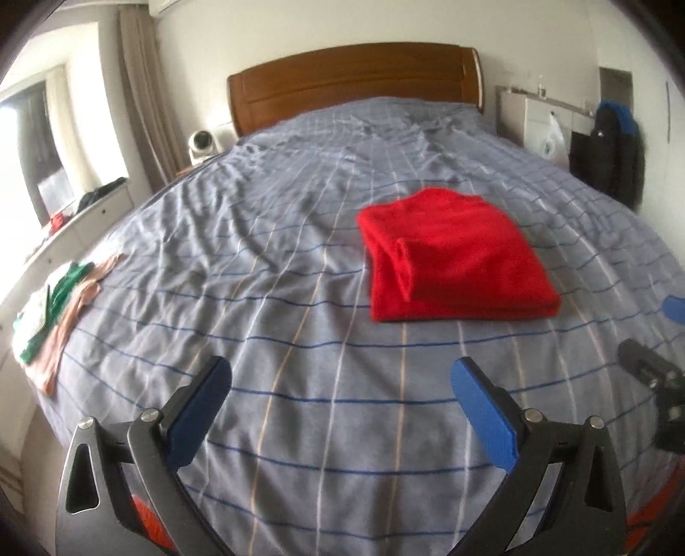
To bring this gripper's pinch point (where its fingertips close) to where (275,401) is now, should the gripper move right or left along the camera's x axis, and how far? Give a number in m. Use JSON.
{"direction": "left", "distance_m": 0.051}

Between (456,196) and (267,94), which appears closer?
(456,196)

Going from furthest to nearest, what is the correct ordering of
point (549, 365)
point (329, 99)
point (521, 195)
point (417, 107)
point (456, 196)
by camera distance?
point (329, 99) → point (417, 107) → point (521, 195) → point (456, 196) → point (549, 365)

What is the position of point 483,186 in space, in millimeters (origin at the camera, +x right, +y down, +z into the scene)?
(279, -189, 436)

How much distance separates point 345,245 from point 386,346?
167mm

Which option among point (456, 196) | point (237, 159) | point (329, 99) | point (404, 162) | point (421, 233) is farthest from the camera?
point (329, 99)

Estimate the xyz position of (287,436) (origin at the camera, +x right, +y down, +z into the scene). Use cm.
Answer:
(-3.9, 11.1, 16.5)

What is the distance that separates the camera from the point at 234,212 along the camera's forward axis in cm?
48.0

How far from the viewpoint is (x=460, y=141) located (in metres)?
0.826

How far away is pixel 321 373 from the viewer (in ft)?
0.652

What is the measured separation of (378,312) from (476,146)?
86.5 cm

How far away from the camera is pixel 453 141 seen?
834mm

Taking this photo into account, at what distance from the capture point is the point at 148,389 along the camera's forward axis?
0.195 m

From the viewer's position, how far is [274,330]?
0.239m

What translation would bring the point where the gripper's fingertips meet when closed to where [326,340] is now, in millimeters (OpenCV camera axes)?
(-13, 15, 93)

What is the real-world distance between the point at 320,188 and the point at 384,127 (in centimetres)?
87.0

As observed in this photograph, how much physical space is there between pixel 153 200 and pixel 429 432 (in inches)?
43.80

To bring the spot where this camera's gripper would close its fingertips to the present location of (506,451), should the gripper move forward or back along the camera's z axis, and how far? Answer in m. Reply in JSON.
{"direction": "back", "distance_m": 0.076}

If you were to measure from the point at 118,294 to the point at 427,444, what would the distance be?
1.558 ft

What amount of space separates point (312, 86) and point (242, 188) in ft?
4.467

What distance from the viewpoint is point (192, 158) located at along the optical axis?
5.740 feet

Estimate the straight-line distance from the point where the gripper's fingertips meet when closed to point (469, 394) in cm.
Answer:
6.7

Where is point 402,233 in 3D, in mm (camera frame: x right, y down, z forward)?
(67, -54, 279)

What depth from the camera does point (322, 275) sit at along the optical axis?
0.986 ft

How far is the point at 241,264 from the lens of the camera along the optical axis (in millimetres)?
341

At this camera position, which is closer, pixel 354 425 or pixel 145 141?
pixel 354 425

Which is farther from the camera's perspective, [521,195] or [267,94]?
[267,94]
